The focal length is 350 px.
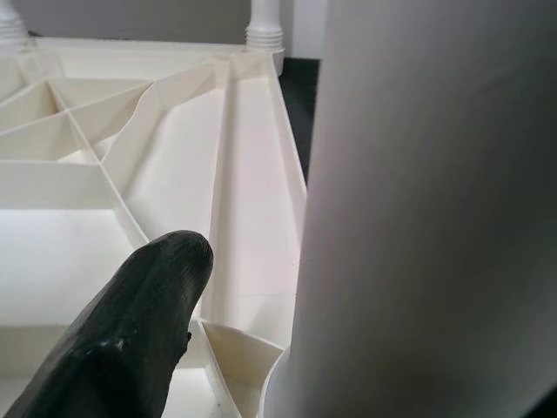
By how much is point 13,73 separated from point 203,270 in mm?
317

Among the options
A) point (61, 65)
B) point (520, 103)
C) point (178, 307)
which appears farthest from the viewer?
point (61, 65)

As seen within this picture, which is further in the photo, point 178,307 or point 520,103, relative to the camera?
point 178,307

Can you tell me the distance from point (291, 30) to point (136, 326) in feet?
1.541

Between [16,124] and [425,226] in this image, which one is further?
[16,124]

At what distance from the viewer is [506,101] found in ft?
0.162

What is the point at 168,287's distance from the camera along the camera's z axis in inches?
2.73

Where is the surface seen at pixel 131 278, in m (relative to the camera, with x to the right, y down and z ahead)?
(-0.028, 0.014, 0.067)

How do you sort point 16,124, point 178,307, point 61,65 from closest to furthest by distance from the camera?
point 178,307
point 16,124
point 61,65

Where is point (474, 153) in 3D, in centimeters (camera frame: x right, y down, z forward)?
(2.9, -0.8, 5.2)

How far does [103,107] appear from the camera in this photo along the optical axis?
0.269 m

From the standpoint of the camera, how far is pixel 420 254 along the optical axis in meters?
0.061

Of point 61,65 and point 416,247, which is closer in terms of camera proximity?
point 416,247

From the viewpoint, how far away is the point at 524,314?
0.061 meters

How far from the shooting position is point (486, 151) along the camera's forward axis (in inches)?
2.03

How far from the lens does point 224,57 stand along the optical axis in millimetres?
389

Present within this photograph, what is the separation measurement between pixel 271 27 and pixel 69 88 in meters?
0.234

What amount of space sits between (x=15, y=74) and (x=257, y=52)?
9.17 inches

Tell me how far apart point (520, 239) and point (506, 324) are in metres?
0.018

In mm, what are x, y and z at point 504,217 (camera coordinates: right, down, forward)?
(35, 2, 54)

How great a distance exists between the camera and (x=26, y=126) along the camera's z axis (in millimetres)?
219

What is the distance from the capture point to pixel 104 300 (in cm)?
6.1

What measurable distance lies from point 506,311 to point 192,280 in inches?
2.46
